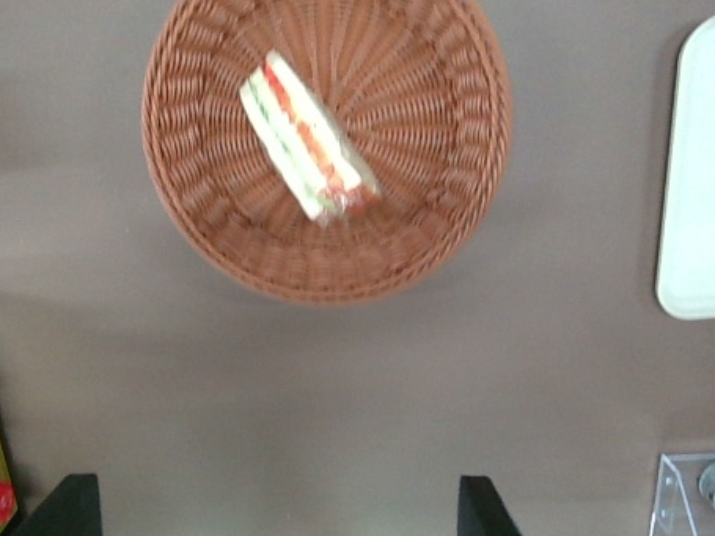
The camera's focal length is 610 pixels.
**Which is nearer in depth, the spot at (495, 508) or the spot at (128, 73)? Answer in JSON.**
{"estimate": "spot at (495, 508)"}

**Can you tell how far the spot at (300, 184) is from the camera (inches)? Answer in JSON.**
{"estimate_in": 17.4}

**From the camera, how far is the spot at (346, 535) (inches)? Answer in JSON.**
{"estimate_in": 26.7}

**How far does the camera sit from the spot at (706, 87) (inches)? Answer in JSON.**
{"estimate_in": 21.0}

